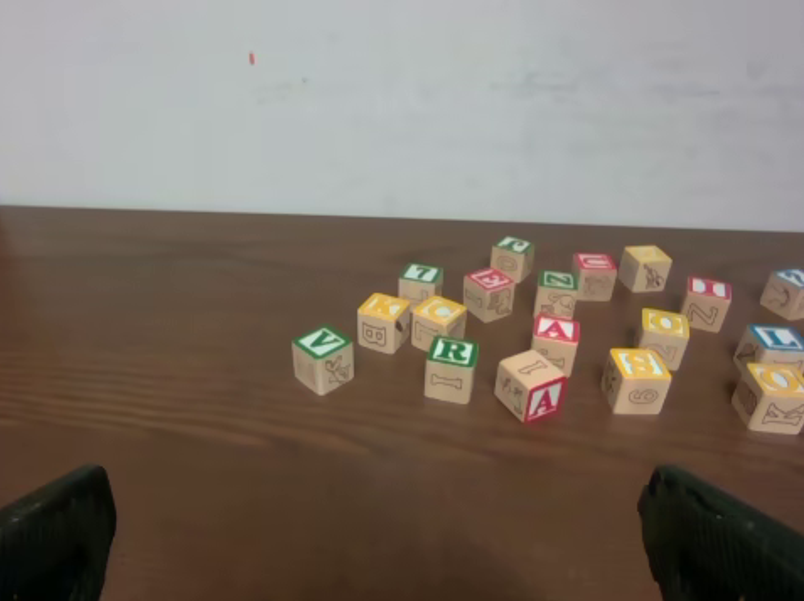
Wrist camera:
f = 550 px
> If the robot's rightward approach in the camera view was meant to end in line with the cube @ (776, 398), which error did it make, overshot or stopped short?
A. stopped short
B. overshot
A
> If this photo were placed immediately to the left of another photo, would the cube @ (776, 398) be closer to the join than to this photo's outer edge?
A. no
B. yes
B
